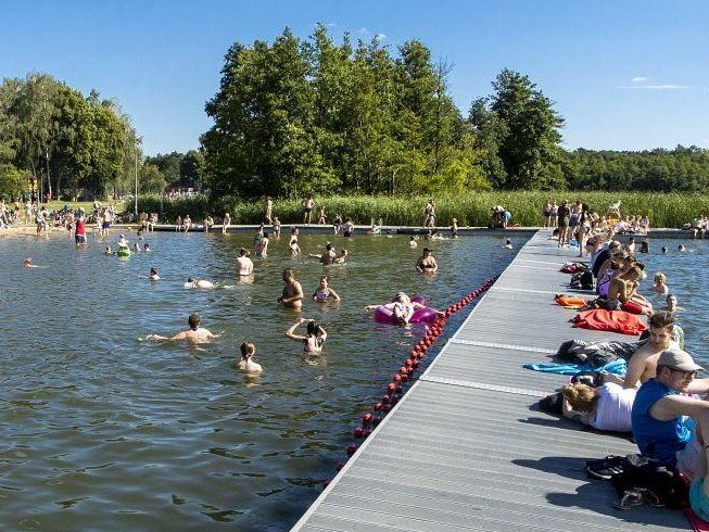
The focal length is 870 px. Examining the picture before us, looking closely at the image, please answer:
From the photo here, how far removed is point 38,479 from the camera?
8483mm

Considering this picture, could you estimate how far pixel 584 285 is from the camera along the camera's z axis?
63.4ft

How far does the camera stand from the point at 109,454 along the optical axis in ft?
30.8

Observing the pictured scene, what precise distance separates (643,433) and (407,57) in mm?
68266

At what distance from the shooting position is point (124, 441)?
9.89 meters

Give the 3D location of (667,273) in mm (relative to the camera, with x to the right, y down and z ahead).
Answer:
(10270, 300, 32303)

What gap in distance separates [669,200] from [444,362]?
44.5 m

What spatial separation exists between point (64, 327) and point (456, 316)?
8.58 m

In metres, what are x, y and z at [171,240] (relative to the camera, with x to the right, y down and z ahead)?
(-9.91, -1.38, 46.23)

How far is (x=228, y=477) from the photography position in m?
8.90

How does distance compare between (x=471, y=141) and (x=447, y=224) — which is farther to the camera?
(x=471, y=141)

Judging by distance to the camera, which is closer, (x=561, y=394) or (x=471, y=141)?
(x=561, y=394)

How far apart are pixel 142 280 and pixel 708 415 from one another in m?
22.1

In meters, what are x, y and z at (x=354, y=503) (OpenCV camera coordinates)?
(-0.02, 1.70, 6.33)

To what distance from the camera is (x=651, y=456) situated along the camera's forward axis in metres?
7.06

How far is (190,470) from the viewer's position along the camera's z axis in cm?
901

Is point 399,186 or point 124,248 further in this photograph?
point 399,186

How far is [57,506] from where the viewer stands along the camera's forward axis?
7.80 meters

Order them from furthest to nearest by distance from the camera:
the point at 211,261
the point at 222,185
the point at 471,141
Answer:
the point at 471,141 → the point at 222,185 → the point at 211,261

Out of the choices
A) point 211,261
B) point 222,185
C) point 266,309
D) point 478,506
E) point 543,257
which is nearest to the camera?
point 478,506

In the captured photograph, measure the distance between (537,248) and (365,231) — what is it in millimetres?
18234

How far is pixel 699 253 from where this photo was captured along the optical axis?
40.9 m

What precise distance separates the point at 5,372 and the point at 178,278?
47.1ft
